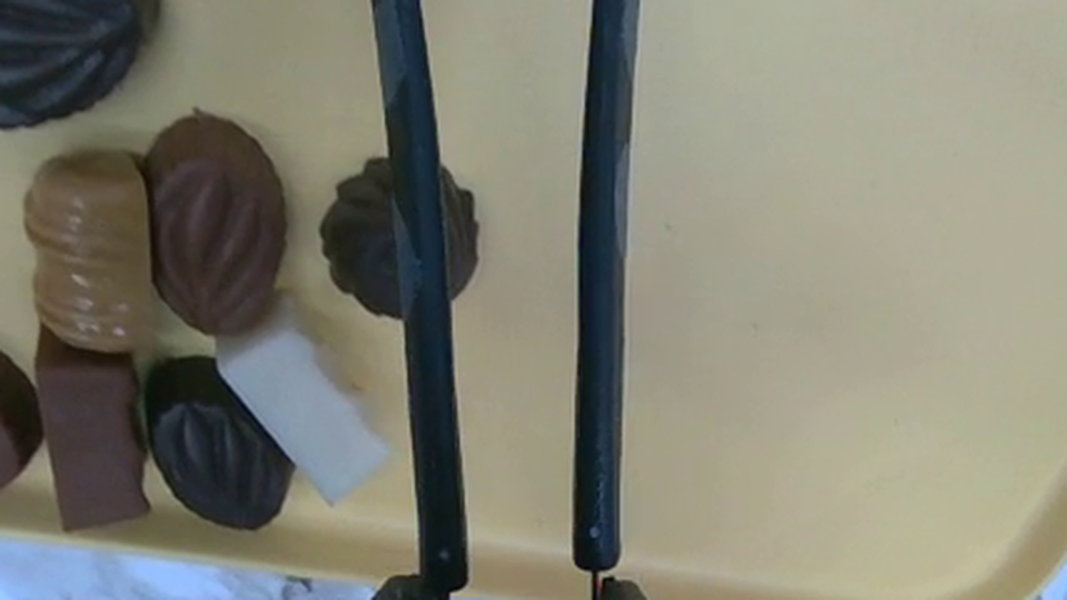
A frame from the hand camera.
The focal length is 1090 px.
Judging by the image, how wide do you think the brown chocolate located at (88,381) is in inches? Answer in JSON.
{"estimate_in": 0.6}
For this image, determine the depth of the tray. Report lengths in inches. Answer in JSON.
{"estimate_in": 8.2}
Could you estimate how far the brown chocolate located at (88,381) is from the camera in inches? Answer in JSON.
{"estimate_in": 7.2}
